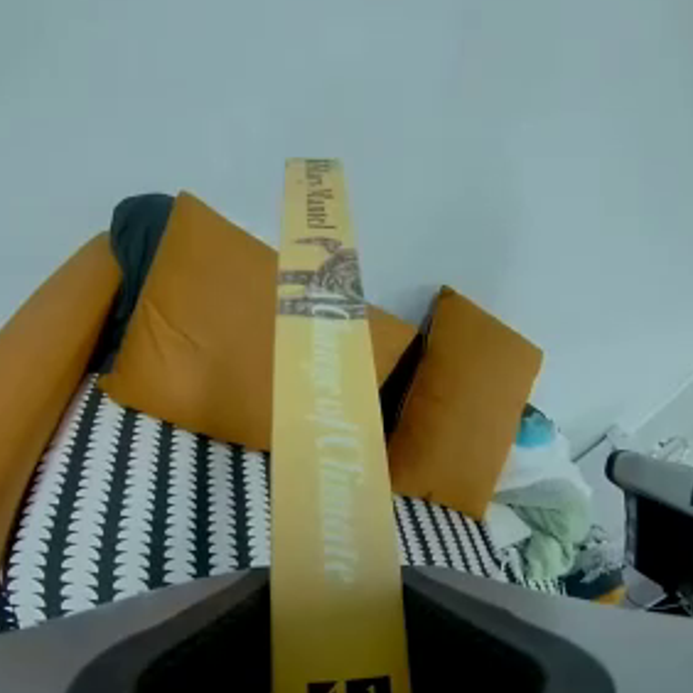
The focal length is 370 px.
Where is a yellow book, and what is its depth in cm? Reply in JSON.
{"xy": [337, 622], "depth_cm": 9.0}
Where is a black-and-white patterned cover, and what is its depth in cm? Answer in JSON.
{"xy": [136, 505], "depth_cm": 47.3}
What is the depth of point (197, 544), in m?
0.488
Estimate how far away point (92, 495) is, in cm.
44.2
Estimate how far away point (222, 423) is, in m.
0.615
